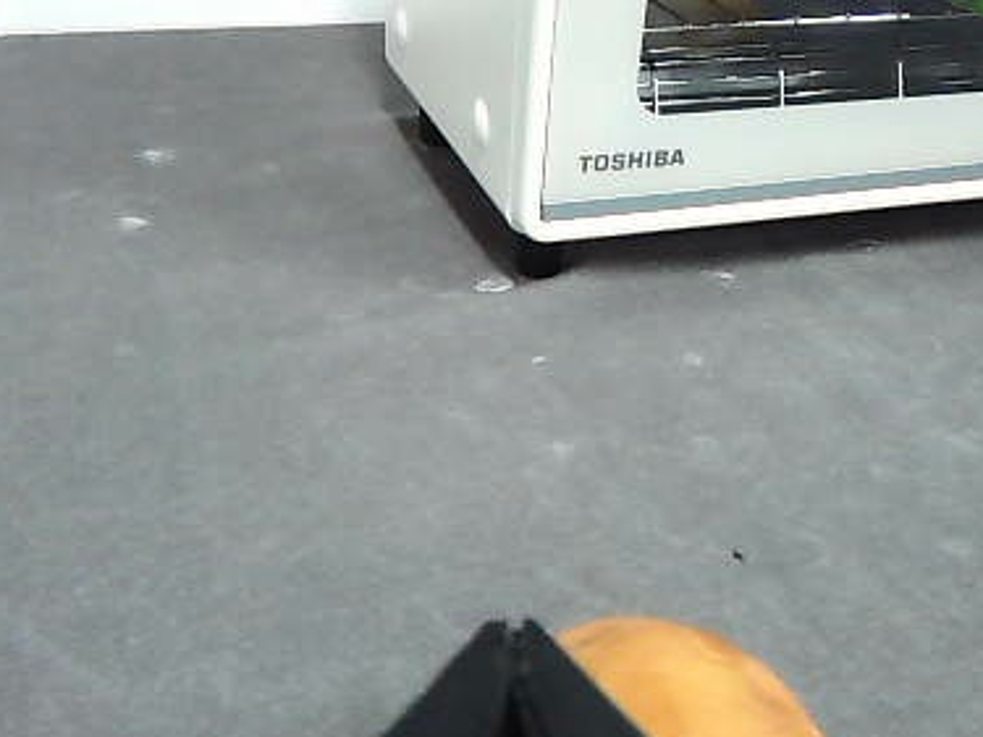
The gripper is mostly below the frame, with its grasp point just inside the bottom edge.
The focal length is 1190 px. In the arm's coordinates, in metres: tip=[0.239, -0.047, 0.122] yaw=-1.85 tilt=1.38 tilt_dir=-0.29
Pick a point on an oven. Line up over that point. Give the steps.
Oven: pixel (685, 6)
Going straight down, the gripper lands: below the image
Offset right in the image ≈ 0.060 m
Offset up in the image ≈ 0.329 m
Image right, in the arm's axes = (cos(yaw), sin(yaw)) = (cos(-1.85), sin(-1.85)) = (-0.276, -0.961)
Image up, in the arm's axes = (-sin(yaw), cos(yaw)) = (0.961, -0.276)
Move = offset right * image right + offset up * image up = 0.060 * (-0.276, -0.961) + 0.329 * (0.961, -0.276) = (0.300, -0.148) m
Goal = tip + move = (0.239, -0.047) + (0.300, -0.148) = (0.539, -0.195) m
Length of the move = sqrt(0.300^2 + (-0.148)^2) = 0.335 m
Lined up already (within 0.02 m)? 0.335 >= 0.02, so no
